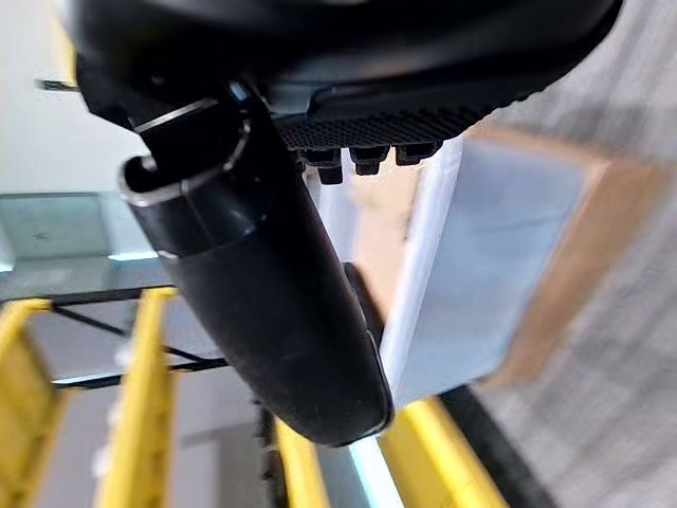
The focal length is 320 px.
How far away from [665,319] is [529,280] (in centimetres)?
24.6

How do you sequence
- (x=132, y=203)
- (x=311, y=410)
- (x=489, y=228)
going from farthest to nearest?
(x=489, y=228)
(x=311, y=410)
(x=132, y=203)

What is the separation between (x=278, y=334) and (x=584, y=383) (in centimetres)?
80.0

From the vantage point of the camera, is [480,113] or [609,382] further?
[609,382]

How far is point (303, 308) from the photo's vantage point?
0.225 feet

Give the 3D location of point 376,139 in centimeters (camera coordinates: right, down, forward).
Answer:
(0.9, -2.9, 7.4)

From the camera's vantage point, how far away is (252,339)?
0.070m

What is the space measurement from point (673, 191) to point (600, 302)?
0.708 ft

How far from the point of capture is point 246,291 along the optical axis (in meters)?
0.062

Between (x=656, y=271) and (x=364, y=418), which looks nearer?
(x=364, y=418)

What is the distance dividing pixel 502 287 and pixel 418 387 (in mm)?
191

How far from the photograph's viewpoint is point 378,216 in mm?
615

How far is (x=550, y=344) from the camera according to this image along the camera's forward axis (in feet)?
1.940

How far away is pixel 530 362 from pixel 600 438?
229mm

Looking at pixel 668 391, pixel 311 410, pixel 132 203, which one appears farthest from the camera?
pixel 668 391

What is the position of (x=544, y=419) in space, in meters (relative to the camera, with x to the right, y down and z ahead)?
(0.481, 0.362, 0.744)

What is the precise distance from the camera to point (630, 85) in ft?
1.728

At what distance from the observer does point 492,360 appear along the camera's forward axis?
539 mm

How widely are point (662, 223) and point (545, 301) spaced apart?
213mm

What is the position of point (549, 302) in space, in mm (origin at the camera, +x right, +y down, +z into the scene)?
(344, 62, 519)

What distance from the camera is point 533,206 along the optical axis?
16.20 inches

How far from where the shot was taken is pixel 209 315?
66 mm

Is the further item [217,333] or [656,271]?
[656,271]
